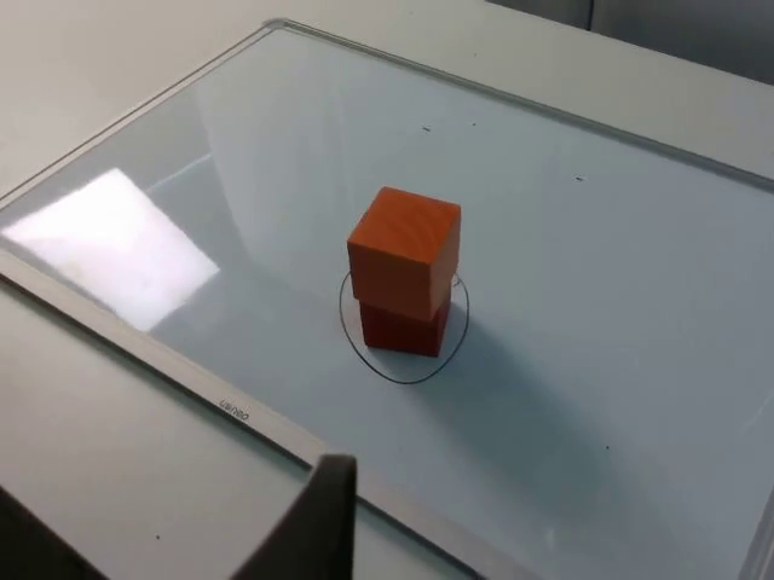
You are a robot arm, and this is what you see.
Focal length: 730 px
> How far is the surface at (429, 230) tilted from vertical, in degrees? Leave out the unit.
88
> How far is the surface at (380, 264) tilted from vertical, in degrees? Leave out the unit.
0
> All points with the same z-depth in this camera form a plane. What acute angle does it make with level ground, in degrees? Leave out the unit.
43
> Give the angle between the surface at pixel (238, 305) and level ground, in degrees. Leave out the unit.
2
